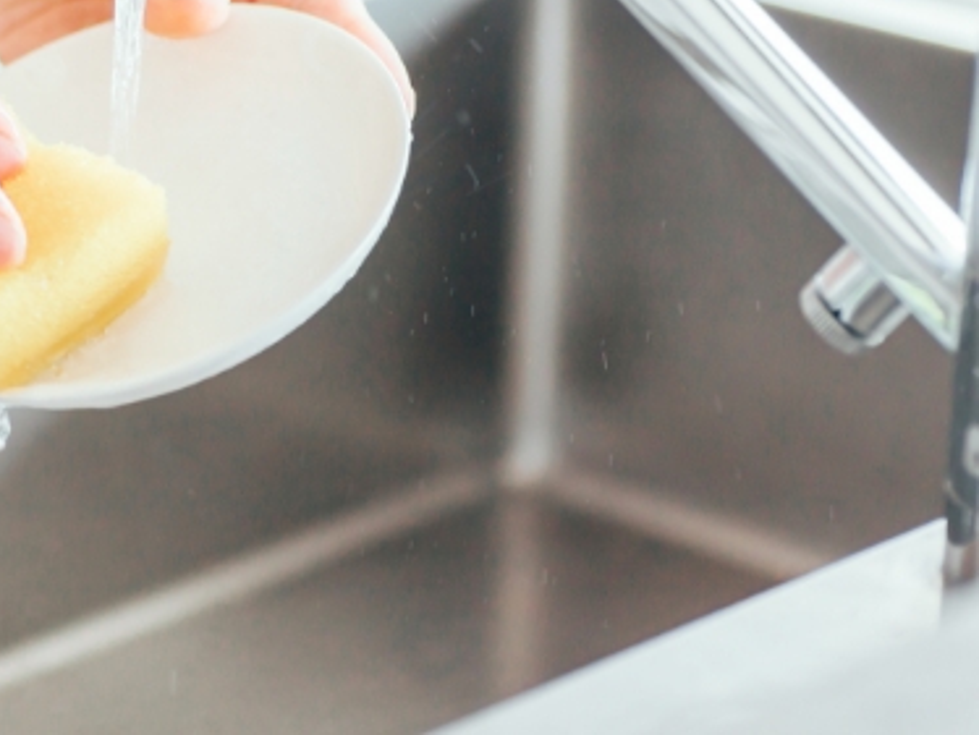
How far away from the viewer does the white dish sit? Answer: The camera is 750 millimeters from the white dish.
